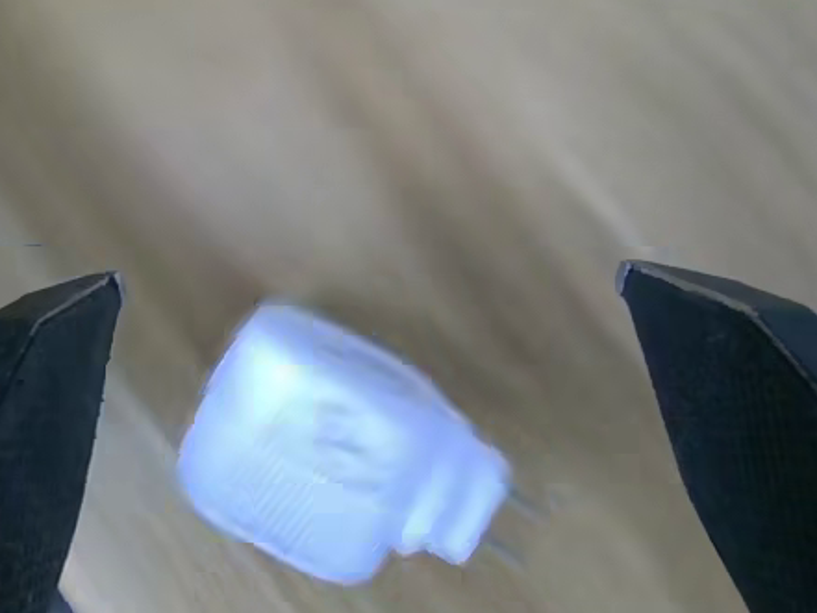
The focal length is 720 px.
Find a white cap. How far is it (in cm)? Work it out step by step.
Location: (326, 456)
Edges: (204, 390), (484, 530)
Span in the image = sqrt((484 - 204)^2 + (530 - 390)^2) = 313 px
Real span: about 6.3 cm
Distance = focal length * real span / span in the image = 720 * 6.3 / 313 = 14.5 cm
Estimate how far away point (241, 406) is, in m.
0.141
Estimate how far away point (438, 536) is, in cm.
14.2
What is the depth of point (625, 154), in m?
0.184
